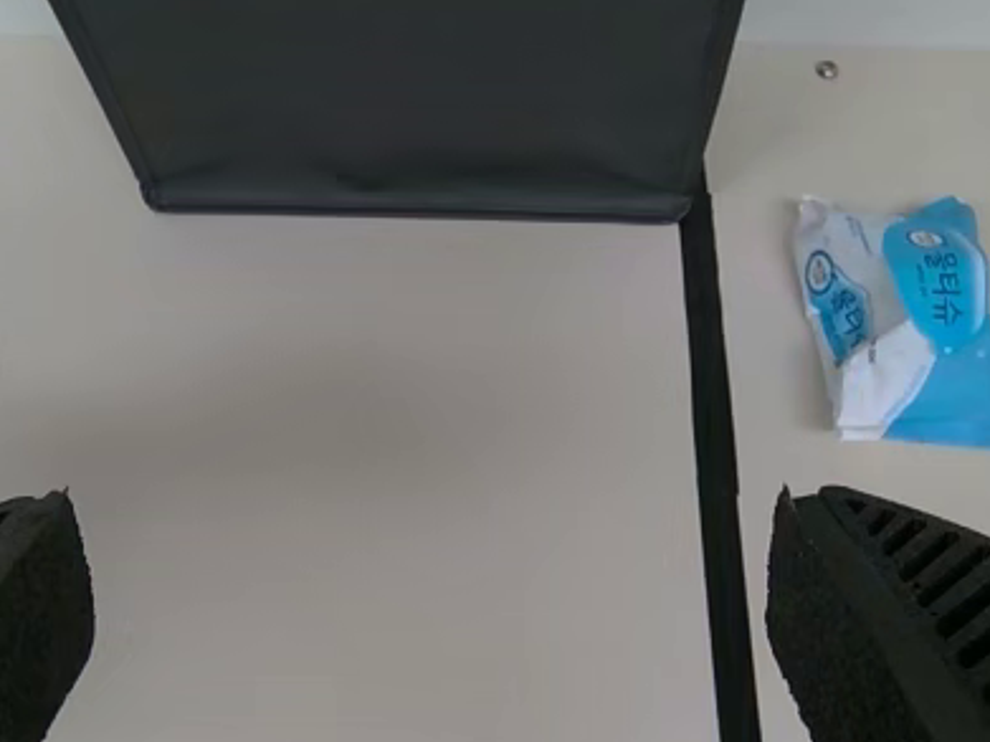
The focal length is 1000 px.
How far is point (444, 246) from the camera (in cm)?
53.2
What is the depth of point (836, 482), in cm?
47.7
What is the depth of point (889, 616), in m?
0.089
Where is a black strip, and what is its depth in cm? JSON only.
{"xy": [738, 723], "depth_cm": 42.6}
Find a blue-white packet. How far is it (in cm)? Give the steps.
Position in the image: (917, 360)
Endpoints: (884, 217), (942, 443)
Span in the image = sqrt((942 - 884)**2 + (443 - 217)**2) = 233 px
True span ~ 11.1 cm
Distance from the camera = focal length * true span / span in the image = 1000 * 11.1 / 233 = 47.6 cm
